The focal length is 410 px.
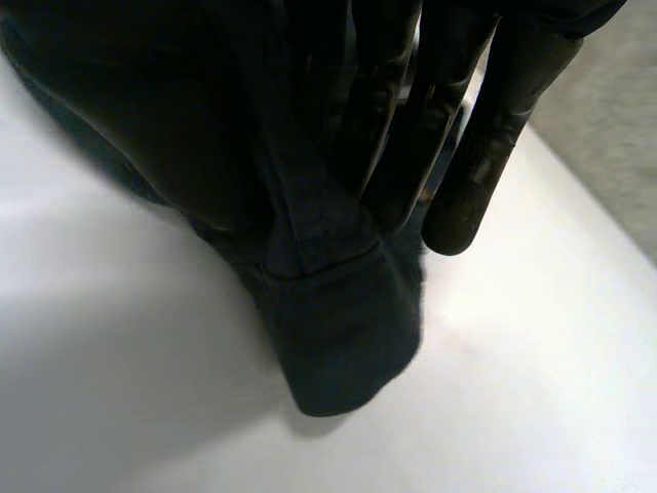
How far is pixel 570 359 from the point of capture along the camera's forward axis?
227mm

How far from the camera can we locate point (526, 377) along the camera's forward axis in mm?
194

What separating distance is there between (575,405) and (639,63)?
0.501m

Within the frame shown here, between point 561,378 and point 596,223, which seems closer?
point 561,378

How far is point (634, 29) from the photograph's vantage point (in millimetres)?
499

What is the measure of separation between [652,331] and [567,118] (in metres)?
0.341

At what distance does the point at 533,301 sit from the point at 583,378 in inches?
1.91

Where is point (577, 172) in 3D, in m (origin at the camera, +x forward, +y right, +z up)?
(0.558, 0.351, 0.099)

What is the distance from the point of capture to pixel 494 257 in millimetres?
248

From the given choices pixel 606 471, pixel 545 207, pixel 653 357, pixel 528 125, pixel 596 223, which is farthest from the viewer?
pixel 528 125

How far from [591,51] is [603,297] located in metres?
0.391

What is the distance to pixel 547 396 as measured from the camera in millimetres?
194

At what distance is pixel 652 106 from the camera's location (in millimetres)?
494

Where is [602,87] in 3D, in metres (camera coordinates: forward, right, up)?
(0.528, 0.365, 0.205)

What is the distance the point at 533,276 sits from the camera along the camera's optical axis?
264 mm

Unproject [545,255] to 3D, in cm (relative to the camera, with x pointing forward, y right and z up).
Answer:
(29.9, 16.4, -0.9)

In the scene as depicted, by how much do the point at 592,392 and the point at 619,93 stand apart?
0.466m

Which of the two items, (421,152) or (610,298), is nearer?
(421,152)

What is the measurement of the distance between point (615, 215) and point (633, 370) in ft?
1.127

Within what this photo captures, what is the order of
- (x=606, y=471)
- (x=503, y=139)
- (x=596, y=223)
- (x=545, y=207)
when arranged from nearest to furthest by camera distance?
(x=503, y=139), (x=606, y=471), (x=545, y=207), (x=596, y=223)

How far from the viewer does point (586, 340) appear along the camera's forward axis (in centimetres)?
25.3

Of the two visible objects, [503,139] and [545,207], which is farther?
[545,207]

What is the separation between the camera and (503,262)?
0.823ft
